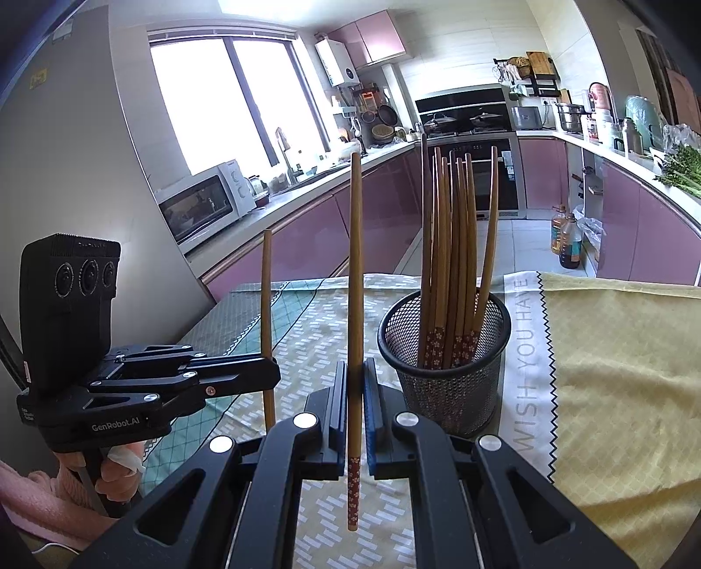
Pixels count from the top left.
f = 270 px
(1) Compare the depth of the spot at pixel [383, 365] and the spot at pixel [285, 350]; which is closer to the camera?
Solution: the spot at pixel [383, 365]
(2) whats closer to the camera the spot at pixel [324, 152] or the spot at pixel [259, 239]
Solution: the spot at pixel [259, 239]
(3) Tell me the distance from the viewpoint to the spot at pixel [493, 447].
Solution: about 6.2cm
